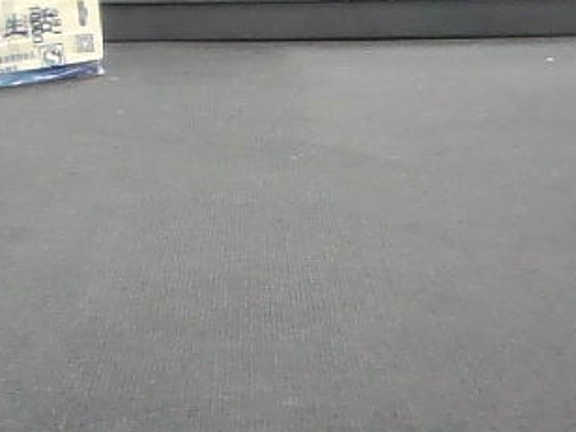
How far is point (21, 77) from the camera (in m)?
0.83
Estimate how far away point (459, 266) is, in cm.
46.1
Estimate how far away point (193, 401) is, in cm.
35.0
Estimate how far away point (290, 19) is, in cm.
98.8
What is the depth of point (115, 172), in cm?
60.6
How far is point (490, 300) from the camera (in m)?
0.42
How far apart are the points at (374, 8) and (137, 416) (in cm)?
74.3
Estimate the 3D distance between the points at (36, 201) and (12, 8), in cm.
32.7
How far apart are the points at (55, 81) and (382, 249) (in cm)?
45.6
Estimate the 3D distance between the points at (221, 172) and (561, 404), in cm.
30.8
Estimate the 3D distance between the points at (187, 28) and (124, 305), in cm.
64.4
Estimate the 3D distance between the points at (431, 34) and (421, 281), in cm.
61.1
